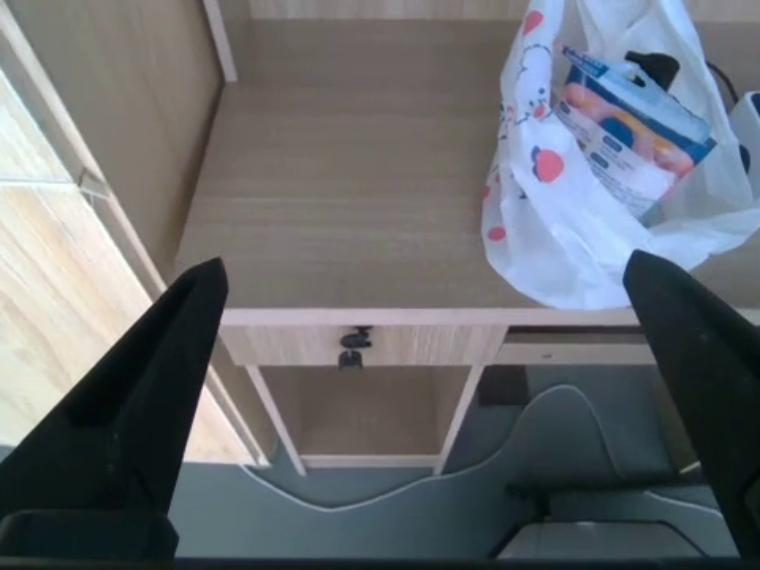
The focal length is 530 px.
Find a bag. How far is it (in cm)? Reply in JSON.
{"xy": [562, 235], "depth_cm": 42.0}
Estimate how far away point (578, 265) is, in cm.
41.9
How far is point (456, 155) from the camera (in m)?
0.581
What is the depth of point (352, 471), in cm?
110.2
